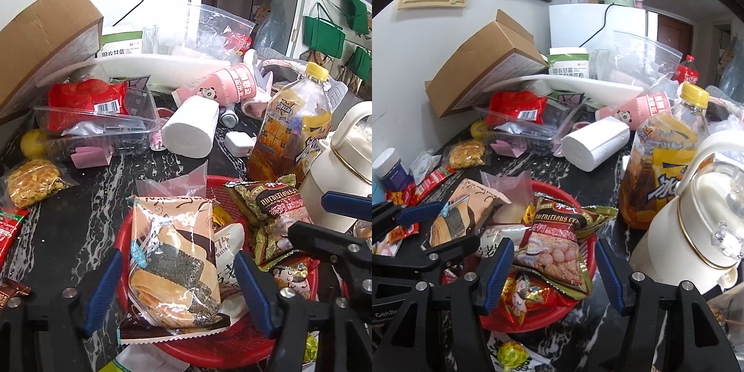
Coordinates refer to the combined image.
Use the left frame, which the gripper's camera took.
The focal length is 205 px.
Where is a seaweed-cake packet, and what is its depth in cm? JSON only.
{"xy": [174, 266], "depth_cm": 11.8}
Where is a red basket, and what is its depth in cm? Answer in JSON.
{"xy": [210, 349], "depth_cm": 11.2}
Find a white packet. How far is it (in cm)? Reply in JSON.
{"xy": [226, 246], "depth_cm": 14.4}
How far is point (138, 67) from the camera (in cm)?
36.4
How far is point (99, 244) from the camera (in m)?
0.209
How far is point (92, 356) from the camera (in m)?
0.130
